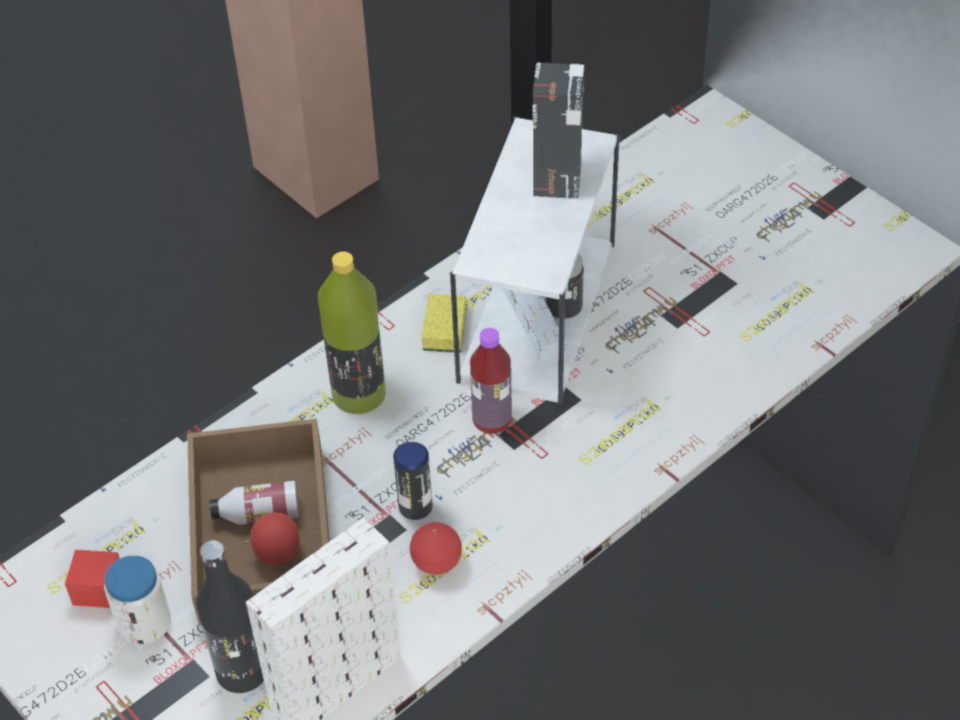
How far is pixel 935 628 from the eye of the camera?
355.0cm

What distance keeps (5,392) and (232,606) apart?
1.902 m

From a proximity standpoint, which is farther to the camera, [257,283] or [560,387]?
[257,283]

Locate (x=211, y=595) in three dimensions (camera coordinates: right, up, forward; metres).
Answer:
(-0.355, -0.311, 2.293)

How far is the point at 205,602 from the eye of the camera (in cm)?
230.5

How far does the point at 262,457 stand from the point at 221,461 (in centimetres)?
6.4

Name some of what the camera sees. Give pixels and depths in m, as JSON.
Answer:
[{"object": "sponge", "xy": [441, 323], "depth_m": 2.850}, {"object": "can", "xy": [413, 480], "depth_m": 2.557}]

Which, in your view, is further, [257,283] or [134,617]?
[257,283]

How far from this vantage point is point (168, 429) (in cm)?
394.0

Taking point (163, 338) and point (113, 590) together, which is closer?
point (113, 590)

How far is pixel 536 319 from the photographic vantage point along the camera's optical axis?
2.833 m

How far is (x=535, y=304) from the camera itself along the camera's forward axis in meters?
2.854

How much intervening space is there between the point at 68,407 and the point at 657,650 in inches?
57.72

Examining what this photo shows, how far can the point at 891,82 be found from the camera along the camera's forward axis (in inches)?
114.02

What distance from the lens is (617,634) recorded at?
356.0 centimetres

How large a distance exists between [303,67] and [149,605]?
1.876 metres

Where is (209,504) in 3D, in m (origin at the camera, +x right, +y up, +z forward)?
(-0.415, -0.222, 2.663)

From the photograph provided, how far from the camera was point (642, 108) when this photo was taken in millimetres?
4612
